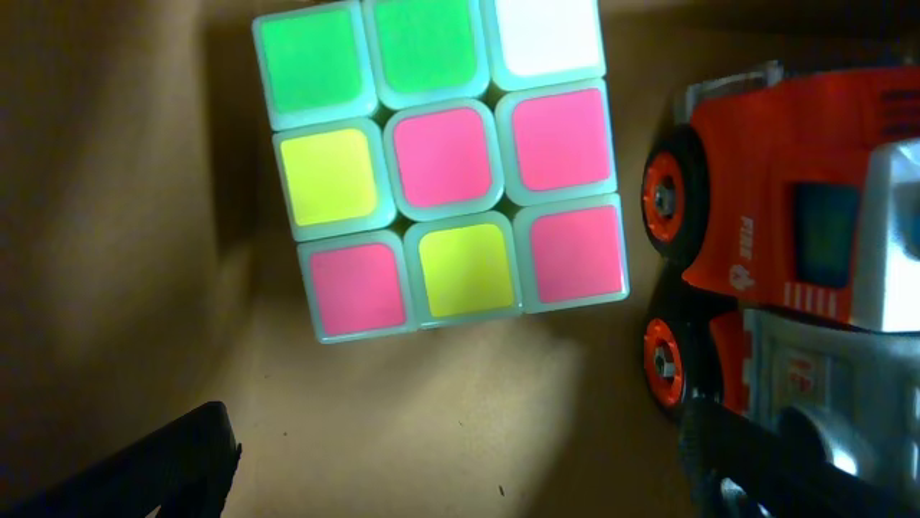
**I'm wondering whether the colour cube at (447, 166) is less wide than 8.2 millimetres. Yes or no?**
No

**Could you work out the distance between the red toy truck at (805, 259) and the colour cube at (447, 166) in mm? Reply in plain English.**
My estimate is 74 millimetres.

